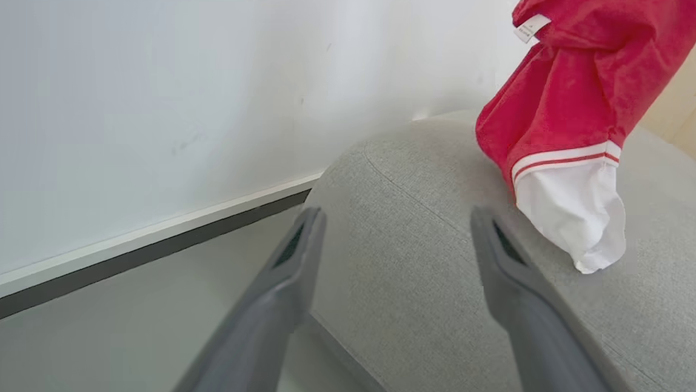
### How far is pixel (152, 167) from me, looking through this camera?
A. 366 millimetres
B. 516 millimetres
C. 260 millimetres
B

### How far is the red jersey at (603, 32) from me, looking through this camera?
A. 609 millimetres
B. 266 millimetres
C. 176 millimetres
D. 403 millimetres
B

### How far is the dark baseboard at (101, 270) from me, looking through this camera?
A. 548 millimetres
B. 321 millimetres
A

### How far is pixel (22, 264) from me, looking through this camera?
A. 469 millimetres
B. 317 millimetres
A

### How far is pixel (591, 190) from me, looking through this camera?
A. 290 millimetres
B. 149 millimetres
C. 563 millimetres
A

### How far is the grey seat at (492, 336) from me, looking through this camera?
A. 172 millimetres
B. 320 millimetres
B

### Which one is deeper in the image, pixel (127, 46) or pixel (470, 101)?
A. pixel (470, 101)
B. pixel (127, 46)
A

